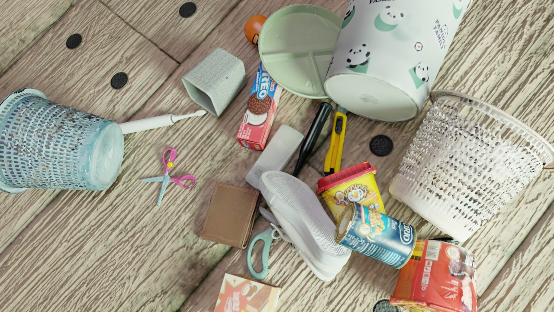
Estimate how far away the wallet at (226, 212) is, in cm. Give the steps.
Edges: (238, 186), (223, 244)
Physical span across the view ≈ 12.1 cm
Span in the image = √((238 − 223)² + (244 − 186)²) = 60 px
Focal length ≈ 400 px
Distance = focal length × physical span / span in the image = 400 × 12.1 / 60 = 80.7 cm
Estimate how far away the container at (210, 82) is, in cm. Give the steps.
Edges: (234, 55), (195, 102)
Physical span across the view ≈ 13.5 cm
Span in the image = √((234 − 195)² + (102 − 55)²) = 61 px
Distance = focal length × physical span / span in the image = 400 × 13.5 / 61 = 88.5 cm
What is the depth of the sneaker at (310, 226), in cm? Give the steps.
Edges: (266, 171), (334, 277)
Physical span across the view ≈ 23.5 cm
Span in the image = √((334 − 266)² + (277 − 171)²) = 126 px
Distance = focal length × physical span / span in the image = 400 × 23.5 / 126 = 74.6 cm
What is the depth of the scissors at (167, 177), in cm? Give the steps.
Edges: (156, 204), (196, 178)
Physical span across the view ≈ 10.4 cm
Span in the image = √((196 − 156)² + (204 − 178)²) = 48 px
Distance = focal length × physical span / span in the image = 400 × 10.4 / 48 = 86.7 cm
